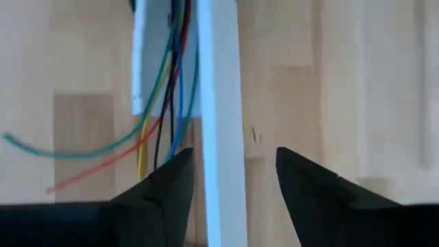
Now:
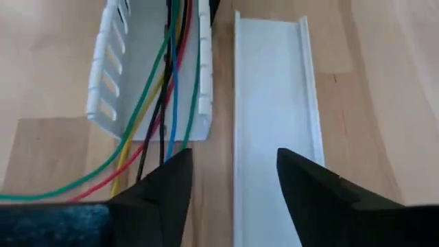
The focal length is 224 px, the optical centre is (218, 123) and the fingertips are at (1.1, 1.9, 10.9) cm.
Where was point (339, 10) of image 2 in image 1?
[310, 9]
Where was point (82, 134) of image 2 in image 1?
[109, 108]
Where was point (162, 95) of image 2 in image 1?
[170, 79]
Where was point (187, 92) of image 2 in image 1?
[190, 77]
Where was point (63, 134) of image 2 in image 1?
[94, 108]
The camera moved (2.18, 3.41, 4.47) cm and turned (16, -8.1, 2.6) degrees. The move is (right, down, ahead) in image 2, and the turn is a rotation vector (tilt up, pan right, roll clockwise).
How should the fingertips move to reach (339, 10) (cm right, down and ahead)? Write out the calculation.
Match in image 1: (310, 9)
Lens distortion: small
Without the rotation = (310, 9) rotated by (-16, 8.1, -2.6) degrees = (334, 70)
Parallax in y = 70 - 10 = 60 px
Pixels from centre = 70 - 123 = -53 px
Depth = (focal length · move down - pixels from centre · move ahead) / parallax = (224 · 3.41 - (-53) · 4.47) / 60 = (763.84 - (-236.91)) / 60 = 1000.75 / 60 = 16.7 cm
Right of the camera = (x - centre x) · depth / focal length = (339 - 218) · 16.7 / 224 = 9.0 cm
Down from the camera = (y - centre y) · depth / focal length = (10 - 123) · 16.7 / 224 = -8.4 cm
Offset = (right, down, depth) - fingertips = (9.0, -8.4, 16.7) - (1.1, 1.9, 10.9) = (7.9, -10.3, 5.8) cm
Between the fingers? no
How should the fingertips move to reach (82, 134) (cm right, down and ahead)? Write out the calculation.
Match in image 1: (109, 108)
Lens distortion: small
Without the rotation = (109, 108) rotated by (-16, 8.1, -2.6) degrees = (145, 175)
Parallax in x = 145 - 82 = 63 px
Pixels from centre = 145 - 218 = -73 px
Depth = (focal length · move right - pixels from centre · move ahead) / parallax = (224 · 2.18 - (-73) · 4.47) / 63 = (488.32 - (-326.31)) / 63 = 814.63 / 63 = 12.9 cm
Right of the camera = (x - centre x) · depth / focal length = (82 - 218) · 12.9 / 224 = -7.8 cm
Down from the camera = (y - centre y) · depth / focal length = (134 - 123) · 12.9 / 224 = 0.6 cm
Offset = (right, down, depth) - fingertips = (-7.8, 0.6, 12.9) - (1.1, 1.9, 10.9) = (-8.9, -1.3, 2.0) cm
Between the fingers? no
